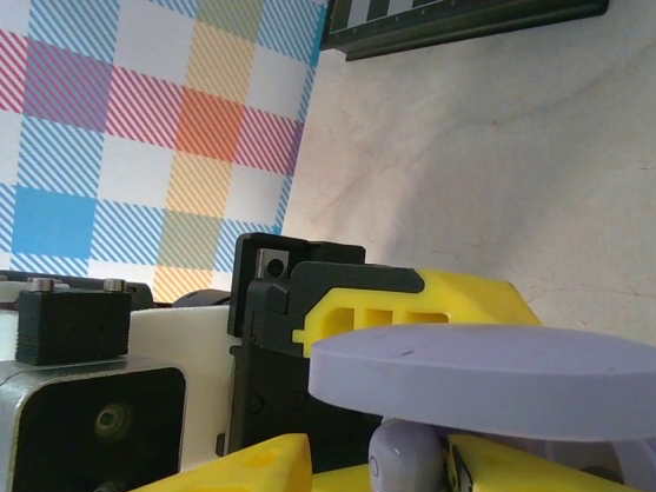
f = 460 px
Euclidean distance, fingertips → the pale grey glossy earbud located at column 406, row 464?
1.0 centimeters

